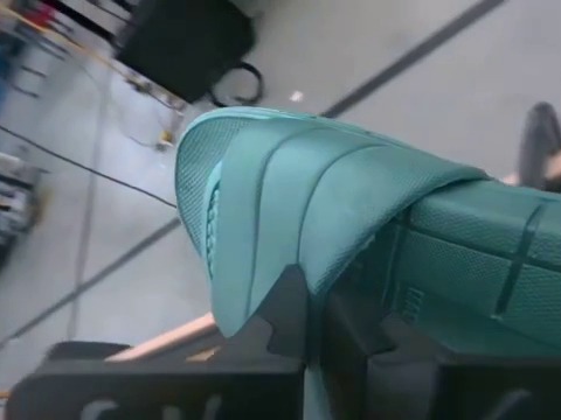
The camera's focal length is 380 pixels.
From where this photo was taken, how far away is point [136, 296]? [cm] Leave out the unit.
214.5

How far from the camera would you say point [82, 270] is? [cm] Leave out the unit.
270.9

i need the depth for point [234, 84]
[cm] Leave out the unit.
219.0

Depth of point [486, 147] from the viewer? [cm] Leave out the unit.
113.4

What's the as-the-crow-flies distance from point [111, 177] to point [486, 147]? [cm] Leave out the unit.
256.5

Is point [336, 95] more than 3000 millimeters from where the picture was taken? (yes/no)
no

